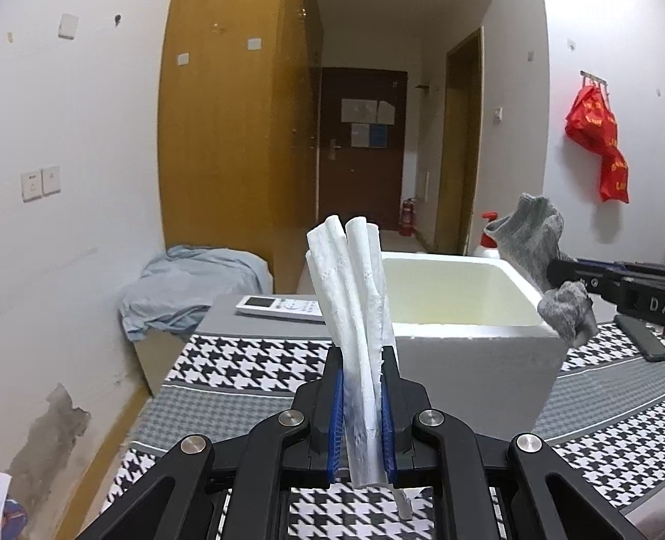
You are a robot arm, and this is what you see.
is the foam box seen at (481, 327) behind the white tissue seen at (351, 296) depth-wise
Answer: Yes.
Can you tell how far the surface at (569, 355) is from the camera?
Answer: 0.40 meters.
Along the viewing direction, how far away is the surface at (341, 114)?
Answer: 3.55 meters.
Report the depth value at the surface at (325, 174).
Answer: 3.84 meters.
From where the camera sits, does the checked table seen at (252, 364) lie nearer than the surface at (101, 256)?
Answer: Yes.
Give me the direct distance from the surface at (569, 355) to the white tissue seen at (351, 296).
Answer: 0.49 meters.
